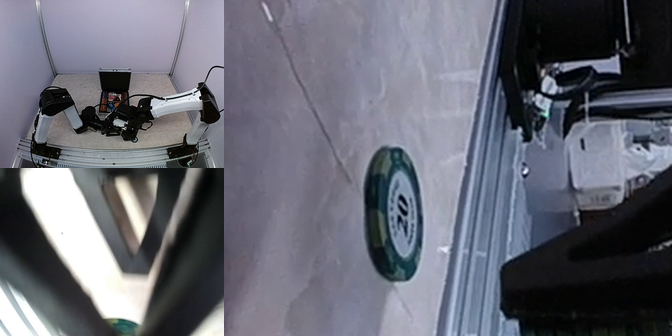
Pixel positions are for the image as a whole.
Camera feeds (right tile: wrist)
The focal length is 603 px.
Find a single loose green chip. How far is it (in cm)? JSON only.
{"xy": [393, 212], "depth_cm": 16.8}
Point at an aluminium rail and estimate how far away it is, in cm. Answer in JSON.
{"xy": [477, 264], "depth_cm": 27.6}
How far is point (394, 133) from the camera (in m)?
0.183
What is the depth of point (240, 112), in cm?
10.2
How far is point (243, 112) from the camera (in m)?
0.103
